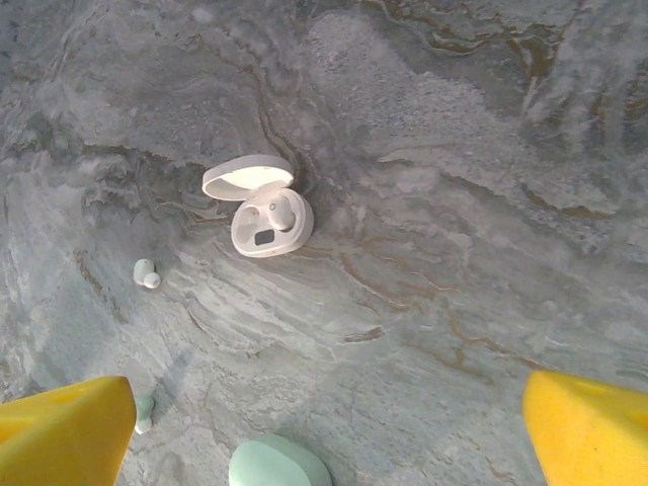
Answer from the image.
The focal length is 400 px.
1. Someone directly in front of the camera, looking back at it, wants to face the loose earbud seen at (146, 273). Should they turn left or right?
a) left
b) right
b
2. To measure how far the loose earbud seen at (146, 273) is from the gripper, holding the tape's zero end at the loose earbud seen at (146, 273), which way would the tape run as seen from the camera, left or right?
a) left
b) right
b
